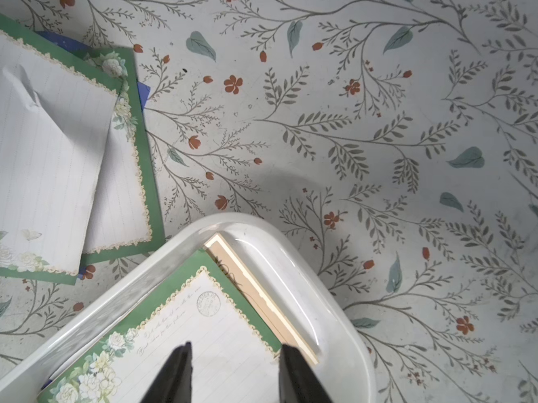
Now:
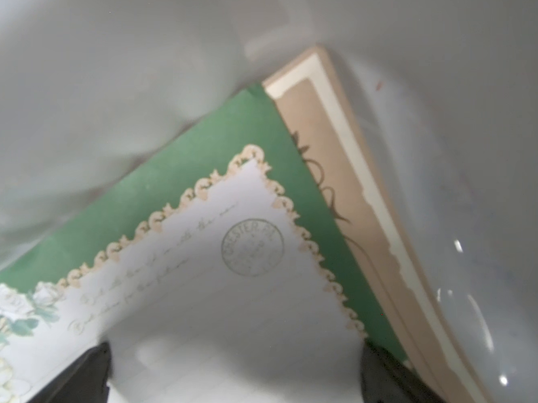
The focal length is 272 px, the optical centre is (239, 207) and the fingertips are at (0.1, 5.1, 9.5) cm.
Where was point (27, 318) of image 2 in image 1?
[121, 348]
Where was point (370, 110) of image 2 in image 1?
[242, 243]
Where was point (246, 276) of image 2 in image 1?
[208, 316]
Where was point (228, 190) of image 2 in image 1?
[197, 282]
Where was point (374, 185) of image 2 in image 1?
[250, 271]
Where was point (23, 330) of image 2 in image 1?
[119, 354]
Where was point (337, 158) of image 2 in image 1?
[232, 263]
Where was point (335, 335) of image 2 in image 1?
[248, 339]
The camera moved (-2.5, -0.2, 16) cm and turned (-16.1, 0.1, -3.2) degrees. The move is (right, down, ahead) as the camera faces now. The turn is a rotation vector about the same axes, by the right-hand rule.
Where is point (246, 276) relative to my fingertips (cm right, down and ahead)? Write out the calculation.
In image 1: (208, 316)
Lens distortion: small, but non-square pixels can throw off triangulation
Depth ≈ 8.5 cm
Right of the camera ≈ 0.2 cm
Down from the camera ≈ 2.0 cm
From the fingertips = (right, down, depth) − fingertips = (0.2, 2.0, 8.5) − (0.1, 5.1, 9.5) = (0.1, -3.1, -1.0) cm
Would closing now pinch that exact spot? no
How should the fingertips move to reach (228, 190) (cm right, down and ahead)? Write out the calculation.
In image 1: (197, 282)
Lens distortion: small, but non-square pixels can throw off triangulation
Depth ≈ 8.1 cm
Right of the camera = (x − centre x) × depth / focal length = (228 − 239) × 8.1 / 272 = -0.3 cm
Down from the camera = (y − centre y) × depth / focal length = (190 − 207) × 8.1 / 272 = -0.5 cm
From the fingertips = (right, down, depth) − fingertips = (-0.3, -0.5, 8.1) − (0.1, 5.1, 9.5) = (-0.4, -5.6, -1.4) cm
Would closing now pinch that exact spot? no
